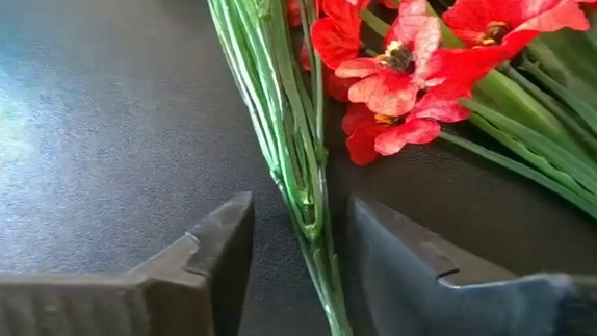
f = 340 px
Question: So if the red flower @ (336, 28) were to go to where the petal @ (419, 131) is, what's that move in the camera's left/right, up/down and forward/back?
Answer: Right by 21 millimetres, down by 29 millimetres, back by 6 millimetres.

Question: gripper too close to the red bloom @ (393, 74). which way should it move sideways, left or right?
Answer: Left.

Question: Gripper should avoid the red bloom. Up or down in the image?
Answer: Down.

